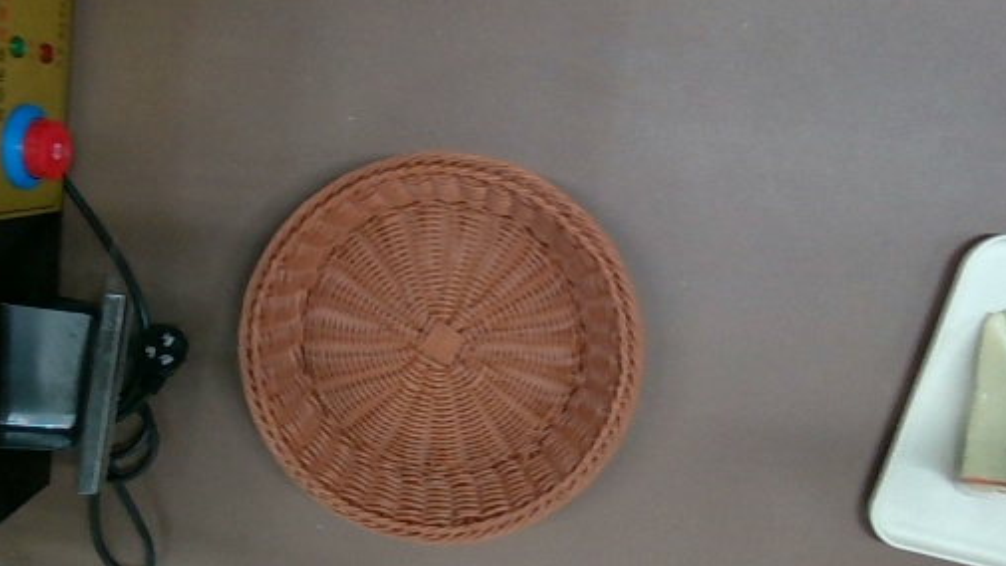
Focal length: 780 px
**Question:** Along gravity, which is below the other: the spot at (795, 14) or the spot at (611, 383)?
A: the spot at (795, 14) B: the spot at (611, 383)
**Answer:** A

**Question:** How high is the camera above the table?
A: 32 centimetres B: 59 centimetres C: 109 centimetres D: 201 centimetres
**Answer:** B

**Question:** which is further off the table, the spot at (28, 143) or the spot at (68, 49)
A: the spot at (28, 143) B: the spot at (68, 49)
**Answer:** A

